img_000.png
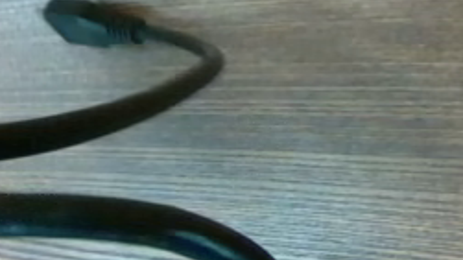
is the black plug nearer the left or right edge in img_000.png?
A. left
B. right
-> A. left
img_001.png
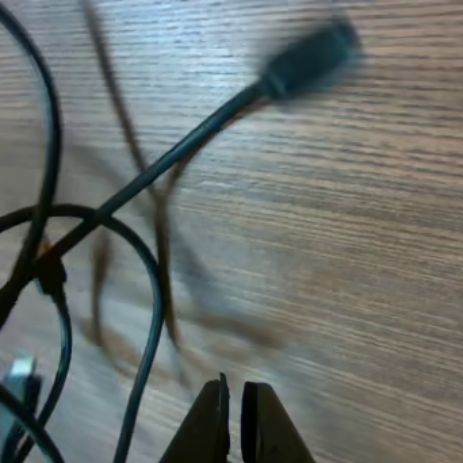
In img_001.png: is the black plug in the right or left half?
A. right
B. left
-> A. right
